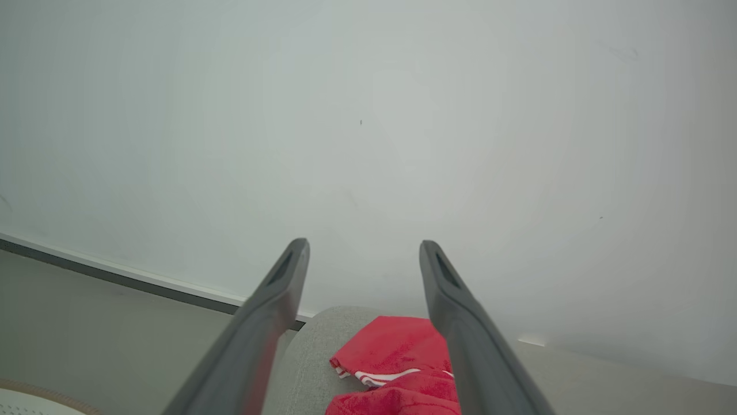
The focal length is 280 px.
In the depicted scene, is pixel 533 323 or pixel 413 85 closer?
pixel 413 85

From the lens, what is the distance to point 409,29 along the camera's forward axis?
1.513ft

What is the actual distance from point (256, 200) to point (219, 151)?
128 millimetres

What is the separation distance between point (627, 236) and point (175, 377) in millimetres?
1021

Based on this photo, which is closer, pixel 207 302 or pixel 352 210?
pixel 352 210

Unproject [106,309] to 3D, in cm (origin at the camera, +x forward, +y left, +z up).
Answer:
(74.3, 71.1, -21.8)

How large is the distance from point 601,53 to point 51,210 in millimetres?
1302

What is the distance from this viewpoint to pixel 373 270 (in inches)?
26.29

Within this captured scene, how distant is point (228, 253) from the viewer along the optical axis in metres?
0.708

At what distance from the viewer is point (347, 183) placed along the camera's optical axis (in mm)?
588

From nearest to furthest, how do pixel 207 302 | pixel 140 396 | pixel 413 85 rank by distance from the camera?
pixel 413 85
pixel 140 396
pixel 207 302

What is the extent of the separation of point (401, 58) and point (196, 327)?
824 mm

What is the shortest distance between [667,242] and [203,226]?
1.015m

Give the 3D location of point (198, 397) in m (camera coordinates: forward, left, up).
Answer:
(0.052, 0.032, -0.032)

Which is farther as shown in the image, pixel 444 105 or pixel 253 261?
pixel 253 261

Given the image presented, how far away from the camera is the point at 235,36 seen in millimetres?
504

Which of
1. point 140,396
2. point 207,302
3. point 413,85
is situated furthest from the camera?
point 207,302

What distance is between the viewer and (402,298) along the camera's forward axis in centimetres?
69.0

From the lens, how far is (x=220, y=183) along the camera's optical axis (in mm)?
631

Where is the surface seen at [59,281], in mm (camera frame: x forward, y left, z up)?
(772, 891, -151)

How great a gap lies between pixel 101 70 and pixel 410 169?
0.682 meters

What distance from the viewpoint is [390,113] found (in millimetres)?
521

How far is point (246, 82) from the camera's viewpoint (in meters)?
0.535
